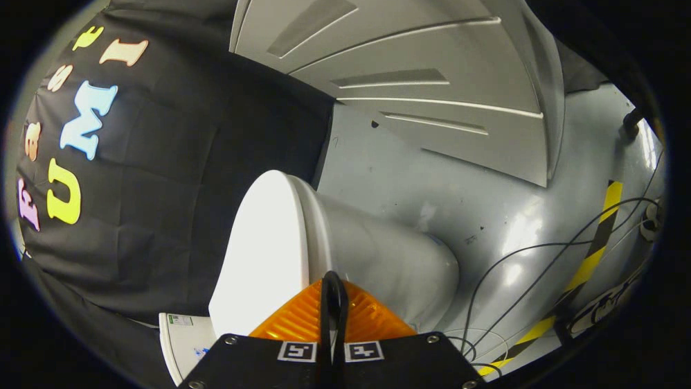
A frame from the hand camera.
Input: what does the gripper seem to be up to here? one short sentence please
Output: it seems to be moving in close to a white, rounded fixture that looks like a toilet.
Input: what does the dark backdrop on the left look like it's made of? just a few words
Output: black fabric
Input: In this picture, how far from the camera is the small label near (181, 321)?
Output: around 340 millimetres
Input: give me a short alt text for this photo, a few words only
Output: fisheye view of gripper near white toilet-like fixture
